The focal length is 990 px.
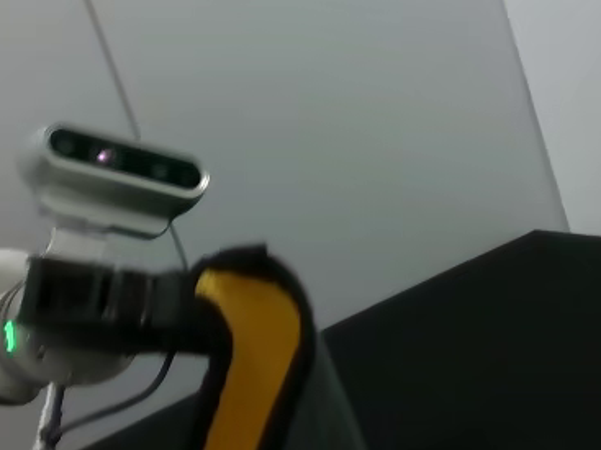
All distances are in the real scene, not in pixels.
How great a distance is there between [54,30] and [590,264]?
0.53 metres

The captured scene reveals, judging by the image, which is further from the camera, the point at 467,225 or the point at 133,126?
the point at 467,225

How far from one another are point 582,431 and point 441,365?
178mm

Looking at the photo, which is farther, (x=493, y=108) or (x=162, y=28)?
(x=493, y=108)

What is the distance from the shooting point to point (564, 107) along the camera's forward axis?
99.3cm

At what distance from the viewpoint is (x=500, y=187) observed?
1.04 m

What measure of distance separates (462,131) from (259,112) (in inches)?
8.95

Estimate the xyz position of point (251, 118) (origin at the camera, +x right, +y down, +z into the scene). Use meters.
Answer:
(-0.046, -0.099, 0.915)

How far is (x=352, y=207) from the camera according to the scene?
3.198 ft

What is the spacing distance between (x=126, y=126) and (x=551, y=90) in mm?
430

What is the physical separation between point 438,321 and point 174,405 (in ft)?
0.82

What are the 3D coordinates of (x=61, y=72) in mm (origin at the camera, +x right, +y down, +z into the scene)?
(-202, -129, 838)

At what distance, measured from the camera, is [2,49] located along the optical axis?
816mm

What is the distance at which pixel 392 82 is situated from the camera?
3.192 feet

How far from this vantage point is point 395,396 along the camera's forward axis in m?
0.78

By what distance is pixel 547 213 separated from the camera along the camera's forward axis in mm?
1073

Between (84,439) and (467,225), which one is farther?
(467,225)

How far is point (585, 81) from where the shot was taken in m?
0.95

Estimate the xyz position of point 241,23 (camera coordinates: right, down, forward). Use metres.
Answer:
(-0.054, -0.184, 0.897)

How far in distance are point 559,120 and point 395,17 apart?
201 mm

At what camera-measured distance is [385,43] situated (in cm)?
96.3
